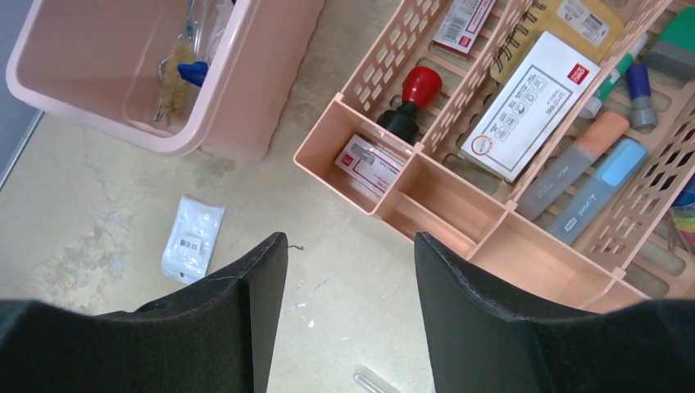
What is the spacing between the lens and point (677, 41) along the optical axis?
29.6 cm

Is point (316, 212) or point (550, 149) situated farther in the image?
point (316, 212)

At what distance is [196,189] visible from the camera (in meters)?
0.419

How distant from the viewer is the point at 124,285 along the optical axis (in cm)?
42.8

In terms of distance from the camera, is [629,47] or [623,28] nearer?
[629,47]

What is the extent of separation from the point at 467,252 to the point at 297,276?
6.90 inches

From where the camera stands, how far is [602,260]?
26.4 cm

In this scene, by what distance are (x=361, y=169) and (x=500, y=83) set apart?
0.150 meters

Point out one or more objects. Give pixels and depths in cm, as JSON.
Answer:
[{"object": "red-topped stamp", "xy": [414, 93], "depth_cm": 33.6}]

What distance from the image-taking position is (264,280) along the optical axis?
0.356ft

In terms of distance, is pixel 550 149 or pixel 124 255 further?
pixel 124 255

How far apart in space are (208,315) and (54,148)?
1.868ft

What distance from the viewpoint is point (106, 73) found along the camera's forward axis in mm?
379

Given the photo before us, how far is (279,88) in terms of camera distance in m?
0.366

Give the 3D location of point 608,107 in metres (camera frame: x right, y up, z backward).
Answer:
(0.231, 0.086, -0.319)

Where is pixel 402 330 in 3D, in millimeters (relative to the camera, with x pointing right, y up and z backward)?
(47, -125, -346)

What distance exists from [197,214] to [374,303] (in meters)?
0.229

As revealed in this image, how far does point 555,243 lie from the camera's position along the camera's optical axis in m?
0.250
